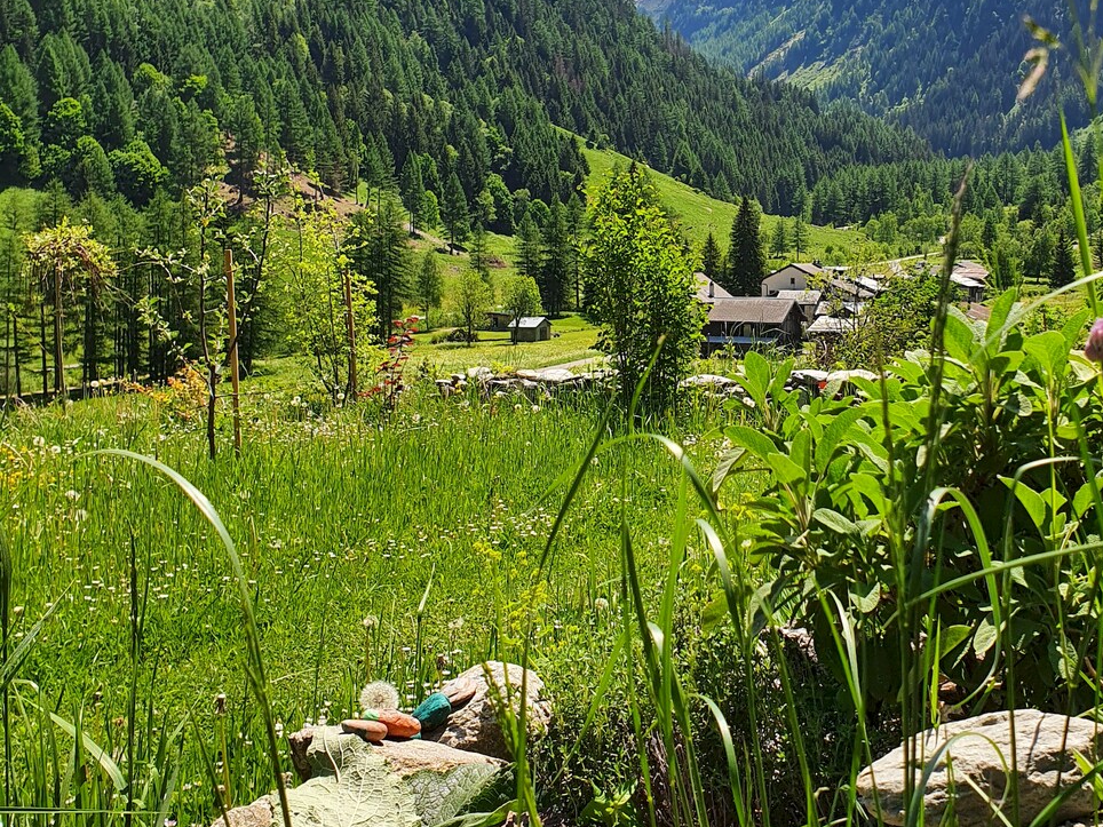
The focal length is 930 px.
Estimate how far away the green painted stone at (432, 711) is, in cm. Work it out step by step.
Opposite edges: (419, 723), (450, 700)
Real size ≈ 11.3 cm
Apparent size = √((450 - 419)² + (723 - 700)²) = 39 px
Depth = focal length · real size / apparent size = 930 · 11.3 / 39 = 269.5 cm
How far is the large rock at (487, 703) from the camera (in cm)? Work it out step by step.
Opposite edges: (448, 719), (550, 719)
Real size ≈ 28.5 cm
Apparent size = 550 - 448 = 102 px
Depth = focal length · real size / apparent size = 930 · 28.5 / 102 = 259.9 cm
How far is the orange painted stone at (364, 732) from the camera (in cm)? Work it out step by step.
Opposite edges: (341, 728), (387, 733)
Real size ≈ 11.9 cm
Apparent size = √((387 - 341)² + (733 - 728)²) = 46 px
Depth = focal length · real size / apparent size = 930 · 11.9 / 46 = 240.6 cm
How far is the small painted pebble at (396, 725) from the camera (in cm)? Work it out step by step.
Opposite edges: (378, 721), (420, 722)
Real size ≈ 11.2 cm
Apparent size = √((420 - 378)² + (722 - 721)²) = 42 px
Depth = focal length · real size / apparent size = 930 · 11.2 / 42 = 248.0 cm
